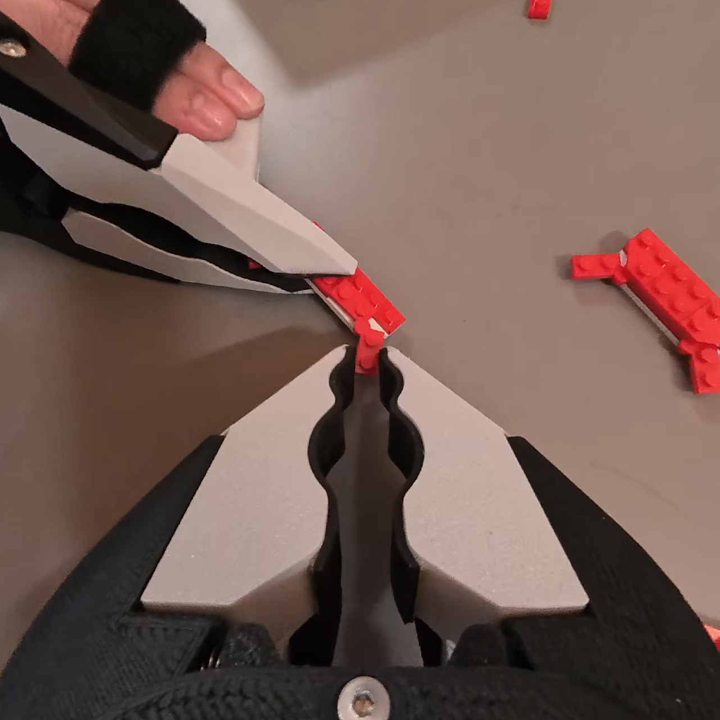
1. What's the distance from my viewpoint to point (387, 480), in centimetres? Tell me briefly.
Point (387, 480) sits 15.2 centimetres from the camera.
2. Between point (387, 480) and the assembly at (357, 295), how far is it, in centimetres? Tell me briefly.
The estimated distance from point (387, 480) to the assembly at (357, 295) is 6.5 centimetres.
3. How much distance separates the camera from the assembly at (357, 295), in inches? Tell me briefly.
The assembly at (357, 295) has a depth from the camera of 6.3 inches.
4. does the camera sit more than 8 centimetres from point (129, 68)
yep
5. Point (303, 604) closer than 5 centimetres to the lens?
nope
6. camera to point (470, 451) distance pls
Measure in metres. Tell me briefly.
Measured from the camera, point (470, 451) is 0.090 metres away.
